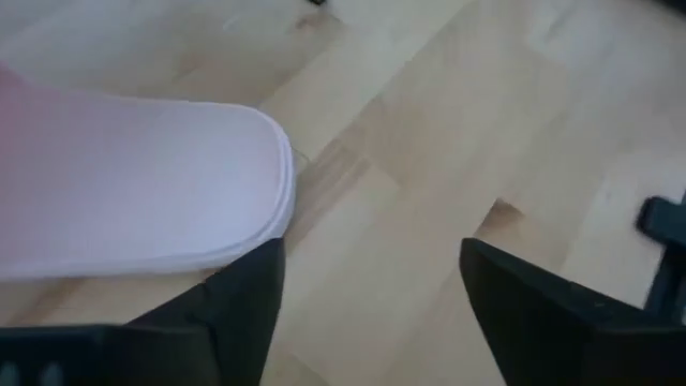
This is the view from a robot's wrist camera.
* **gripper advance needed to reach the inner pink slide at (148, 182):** 5.1 cm
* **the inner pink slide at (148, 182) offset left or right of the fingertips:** Left 9.9 cm
